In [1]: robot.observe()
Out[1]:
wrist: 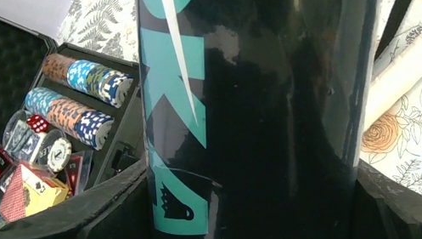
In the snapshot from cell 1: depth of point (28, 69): 56.3 centimeters.
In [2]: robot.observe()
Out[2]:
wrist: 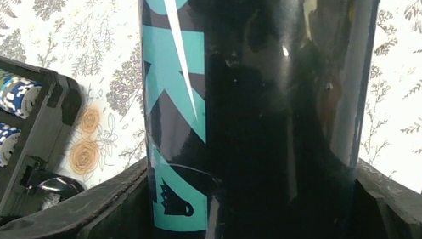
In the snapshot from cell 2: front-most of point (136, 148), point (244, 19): Point (244, 19).
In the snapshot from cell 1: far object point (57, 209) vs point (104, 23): Point (104, 23).
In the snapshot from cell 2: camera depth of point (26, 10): 52.9 centimeters.
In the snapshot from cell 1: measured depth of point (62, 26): 67.8 centimeters.
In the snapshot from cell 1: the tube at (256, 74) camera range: 7.5 centimeters.
